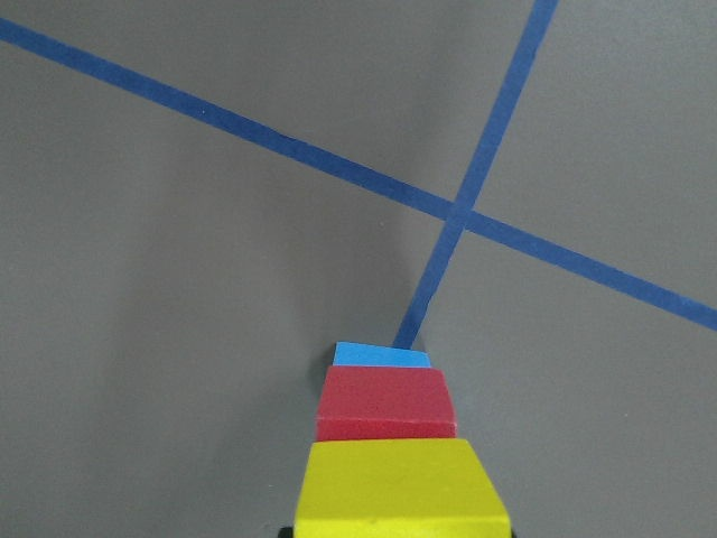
<question>What's the distance to the yellow block located at column 398, row 488 from the camera position (centimetres)?</question>
<answer>14.7 cm.</answer>
<question>What's the camera's distance to pixel column 551, row 128 (centimetres)?</question>
<answer>25.1 cm.</answer>
<question>dist the yellow block located at column 398, row 488 to pixel column 207, row 22 (centimetres)?</question>
<answer>22.2 cm.</answer>
<question>At what distance from the camera does pixel column 643, row 116 appear (centimetres)?</question>
<answer>24.9 cm.</answer>
<question>What's the distance to pixel column 714, row 260 from the camera position (centimetres)?</question>
<answer>26.1 cm.</answer>
